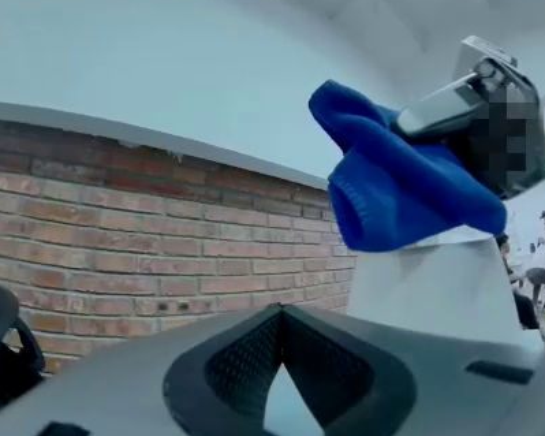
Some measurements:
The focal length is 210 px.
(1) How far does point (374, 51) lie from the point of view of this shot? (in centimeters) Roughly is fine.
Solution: Approximately 170 cm.
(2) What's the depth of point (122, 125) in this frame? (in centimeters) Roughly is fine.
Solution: Approximately 45 cm.
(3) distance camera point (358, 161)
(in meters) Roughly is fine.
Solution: Approximately 0.13 m.
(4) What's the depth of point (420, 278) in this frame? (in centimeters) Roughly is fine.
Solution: Approximately 15 cm.
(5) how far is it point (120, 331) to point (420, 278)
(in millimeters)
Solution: Approximately 697 mm.
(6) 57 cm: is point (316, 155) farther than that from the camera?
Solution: Yep.
